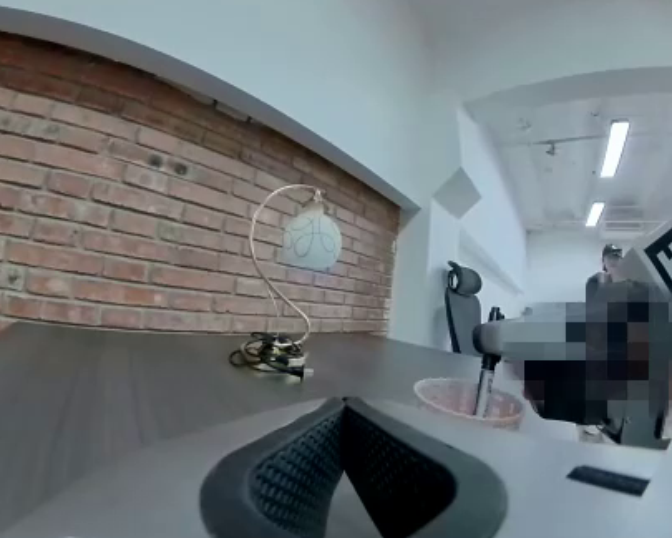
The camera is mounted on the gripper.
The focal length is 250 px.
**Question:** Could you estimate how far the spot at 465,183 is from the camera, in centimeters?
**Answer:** 124.1 cm

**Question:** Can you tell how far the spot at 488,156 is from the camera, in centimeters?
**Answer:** 256.4 cm

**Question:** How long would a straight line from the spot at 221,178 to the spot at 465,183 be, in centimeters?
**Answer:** 120.3 cm

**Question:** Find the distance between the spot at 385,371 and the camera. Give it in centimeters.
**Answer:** 56.7 cm

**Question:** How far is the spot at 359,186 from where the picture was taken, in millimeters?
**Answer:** 1127 mm

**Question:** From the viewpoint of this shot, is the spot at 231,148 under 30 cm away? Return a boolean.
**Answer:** False

